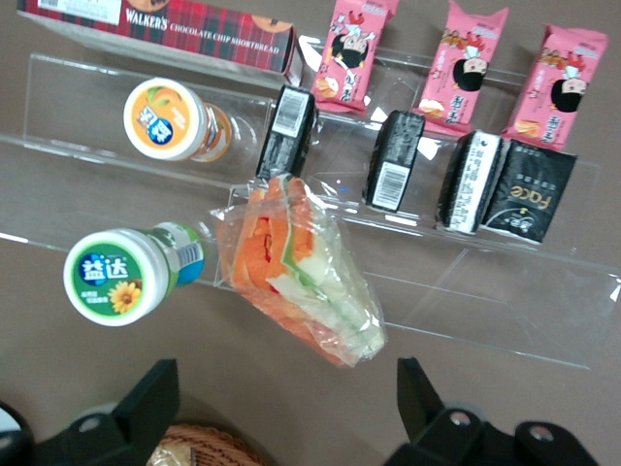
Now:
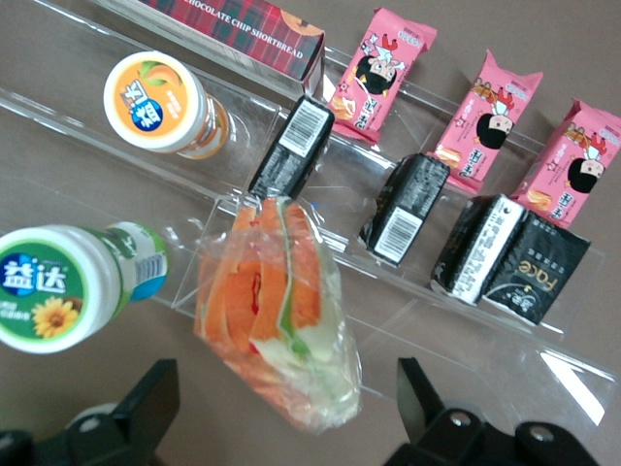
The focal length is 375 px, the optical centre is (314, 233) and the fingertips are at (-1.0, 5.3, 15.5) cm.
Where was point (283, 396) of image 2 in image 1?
[312, 332]
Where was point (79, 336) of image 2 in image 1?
[145, 308]
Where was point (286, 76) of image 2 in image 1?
[269, 71]
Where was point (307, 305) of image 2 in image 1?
[302, 243]
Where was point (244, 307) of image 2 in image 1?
[259, 258]
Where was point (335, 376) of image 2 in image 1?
[346, 304]
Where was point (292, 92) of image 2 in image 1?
[279, 84]
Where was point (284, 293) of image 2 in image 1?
[286, 240]
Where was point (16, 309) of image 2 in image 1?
[97, 295]
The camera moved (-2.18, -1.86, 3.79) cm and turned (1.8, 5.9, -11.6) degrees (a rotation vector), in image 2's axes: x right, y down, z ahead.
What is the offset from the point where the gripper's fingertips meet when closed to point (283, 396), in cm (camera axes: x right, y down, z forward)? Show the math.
Match in image 1: (312, 332)
Lens distortion: small
Without the rotation = (312, 332) rotated by (-1.8, -5.9, 11.6) degrees = (252, 339)
Parallax in y = 339 - 396 = -57 px
Pixels from centre = 339 - 233 = 106 px
Depth = (focal length * move down - pixels from centre * move ahead) / parallax = (375 * (-1.86) - 106 * 3.79) / (-57) = (-697.5 - 401.74) / (-57) = -1099.24 / (-57) = 19.3 cm
Right of the camera = (x - centre x) * depth / focal length = (283 - 314) * 19.3 / 375 = -1.6 cm
Down from the camera = (y - centre y) * depth / focal length = (396 - 233) * 19.3 / 375 = 8.4 cm
From the fingertips = (right, down, depth) - fingertips = (-1.6, 8.4, 19.3) - (-1.0, 5.3, 15.5) = (-0.6, 3.1, 3.8) cm
If I closed now, would that point be between the fingertips? no
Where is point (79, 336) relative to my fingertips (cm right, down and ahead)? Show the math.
Match in image 1: (145, 308)
Lens distortion: small
Without the rotation = (145, 308) rotated by (-1.8, -5.9, 11.6) degrees = (81, 283)
Parallax in y = 283 - 336 = -53 px
Pixels from centre = 283 - 233 = 50 px
Depth = (focal length * move down - pixels from centre * move ahead) / parallax = (375 * (-1.86) - 50 * 3.79) / (-53) = (-697.5 - 189.5) / (-53) = -887 / (-53) = 16.7 cm
Right of the camera: about -10.6 cm
Down from the camera: about 4.7 cm
From the fingertips = (right, down, depth) - fingertips = (-10.6, 4.7, 16.7) - (-1.0, 5.3, 15.5) = (-9.6, -0.6, 1.2) cm
If I closed now, would that point be between the fingertips? no
